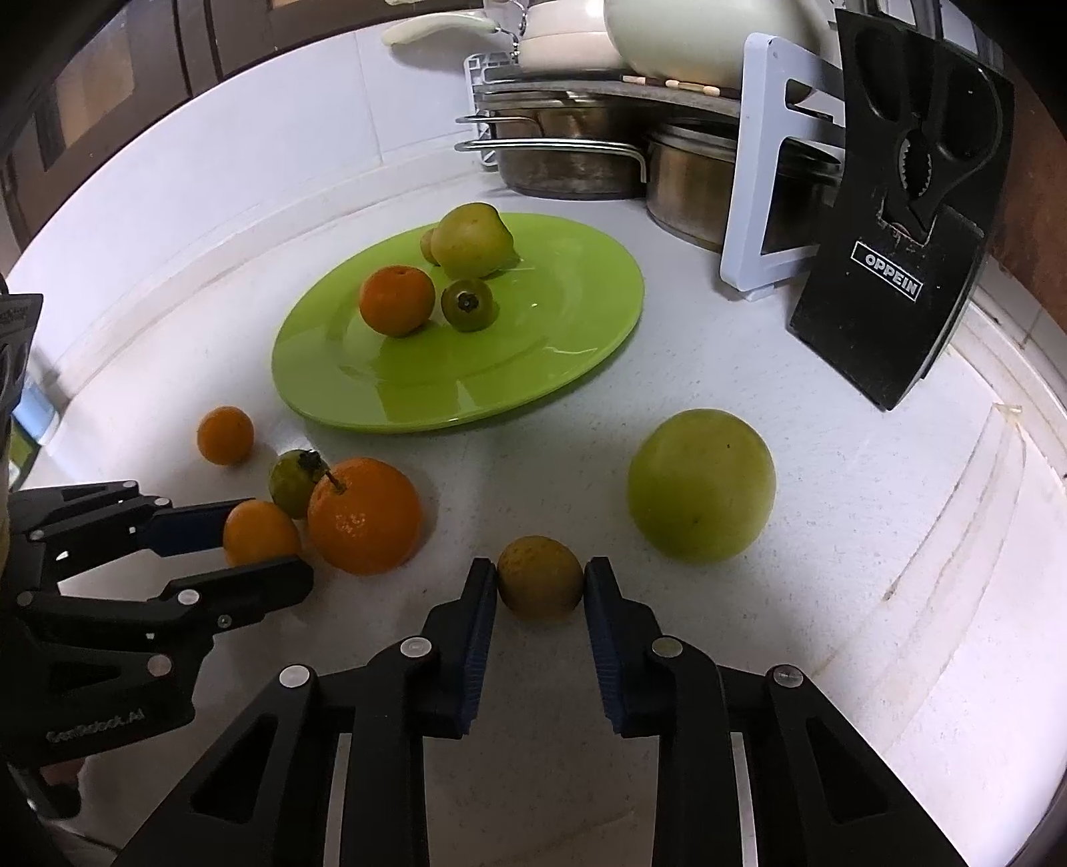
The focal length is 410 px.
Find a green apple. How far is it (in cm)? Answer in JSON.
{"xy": [701, 485], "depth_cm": 10.6}
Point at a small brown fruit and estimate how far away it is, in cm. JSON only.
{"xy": [540, 577], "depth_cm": 10.9}
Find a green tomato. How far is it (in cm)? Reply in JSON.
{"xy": [293, 481], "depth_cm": 13.6}
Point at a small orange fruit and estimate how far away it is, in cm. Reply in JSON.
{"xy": [261, 531], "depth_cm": 11.5}
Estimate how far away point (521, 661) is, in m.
0.117
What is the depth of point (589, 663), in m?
0.115
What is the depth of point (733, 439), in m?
0.108
